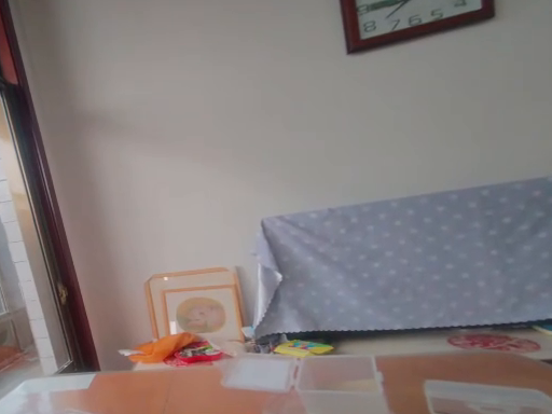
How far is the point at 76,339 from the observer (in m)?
1.38

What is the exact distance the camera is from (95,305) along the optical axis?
5.094 ft

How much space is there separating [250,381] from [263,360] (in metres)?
0.08

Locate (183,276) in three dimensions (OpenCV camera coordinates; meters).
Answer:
(-0.431, 0.443, 1.684)

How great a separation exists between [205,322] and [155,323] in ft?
0.87

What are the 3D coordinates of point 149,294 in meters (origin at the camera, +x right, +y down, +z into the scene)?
(-0.606, 0.573, 1.637)

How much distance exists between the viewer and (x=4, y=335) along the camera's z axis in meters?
1.63

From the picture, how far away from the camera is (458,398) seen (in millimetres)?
499

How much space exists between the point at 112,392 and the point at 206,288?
3.495ft

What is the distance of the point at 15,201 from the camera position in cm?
137.9

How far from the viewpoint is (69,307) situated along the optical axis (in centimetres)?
136.5

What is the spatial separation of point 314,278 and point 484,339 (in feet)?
2.48

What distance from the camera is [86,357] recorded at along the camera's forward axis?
1.42 meters

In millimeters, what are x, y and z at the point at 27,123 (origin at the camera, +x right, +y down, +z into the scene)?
(-1102, -550, 1460)

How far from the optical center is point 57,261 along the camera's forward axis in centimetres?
137.0

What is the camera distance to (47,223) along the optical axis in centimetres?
138.6
